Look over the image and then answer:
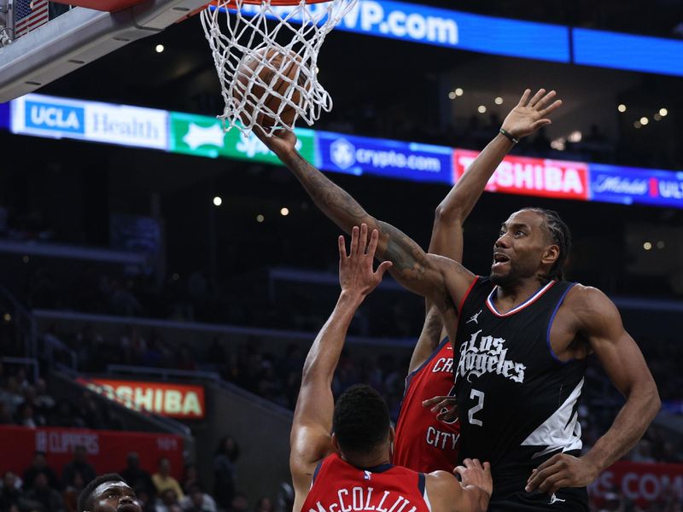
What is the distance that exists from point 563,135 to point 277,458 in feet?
48.9

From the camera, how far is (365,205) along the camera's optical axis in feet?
88.1

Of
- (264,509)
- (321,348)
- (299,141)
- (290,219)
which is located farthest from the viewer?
(290,219)

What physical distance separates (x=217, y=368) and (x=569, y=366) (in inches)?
640

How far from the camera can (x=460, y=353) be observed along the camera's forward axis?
386cm

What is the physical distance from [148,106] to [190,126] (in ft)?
3.10

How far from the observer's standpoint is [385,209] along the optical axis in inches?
1062

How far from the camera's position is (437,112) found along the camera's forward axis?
1088 inches

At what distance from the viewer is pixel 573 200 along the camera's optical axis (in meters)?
26.5

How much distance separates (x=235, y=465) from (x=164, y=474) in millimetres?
3655

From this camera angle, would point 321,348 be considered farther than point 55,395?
No

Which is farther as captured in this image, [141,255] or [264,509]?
[141,255]

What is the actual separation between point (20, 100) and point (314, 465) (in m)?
15.9

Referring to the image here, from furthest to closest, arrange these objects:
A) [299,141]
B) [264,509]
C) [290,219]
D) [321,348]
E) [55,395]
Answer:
[290,219]
[299,141]
[55,395]
[264,509]
[321,348]

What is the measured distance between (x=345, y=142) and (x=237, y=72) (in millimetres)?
17212

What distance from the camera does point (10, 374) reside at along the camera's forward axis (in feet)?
50.6

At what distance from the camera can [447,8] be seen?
24359mm

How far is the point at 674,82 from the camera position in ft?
91.0

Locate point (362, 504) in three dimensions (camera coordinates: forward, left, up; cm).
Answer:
(331, -6, -71)

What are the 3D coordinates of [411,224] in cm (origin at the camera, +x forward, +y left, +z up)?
(2772, -168, 76)

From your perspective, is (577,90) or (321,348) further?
(577,90)

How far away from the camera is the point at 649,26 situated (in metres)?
28.9

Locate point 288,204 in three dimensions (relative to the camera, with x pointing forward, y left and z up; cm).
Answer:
(2777, 127, 123)
